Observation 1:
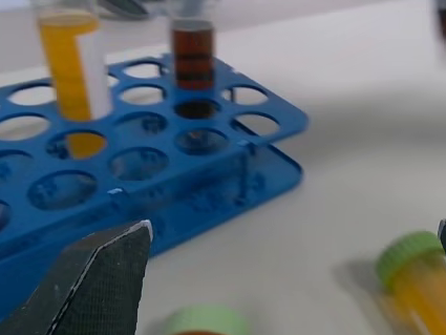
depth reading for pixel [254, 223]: 22.4 cm
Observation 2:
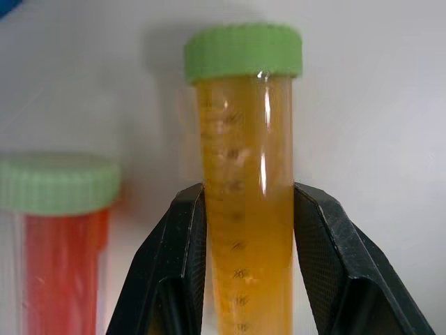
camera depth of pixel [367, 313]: 6.2 cm
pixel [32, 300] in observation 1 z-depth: 6.5 cm
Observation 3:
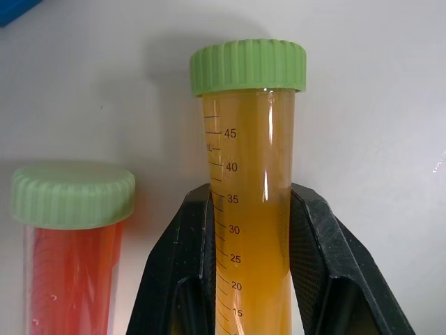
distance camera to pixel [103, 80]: 9.2 cm
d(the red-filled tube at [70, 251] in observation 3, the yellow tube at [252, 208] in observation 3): 6.0 cm
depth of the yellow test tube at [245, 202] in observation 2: 8.4 cm
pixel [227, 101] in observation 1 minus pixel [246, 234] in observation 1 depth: 3.4 cm
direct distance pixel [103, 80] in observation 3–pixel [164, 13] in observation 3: 2.9 cm
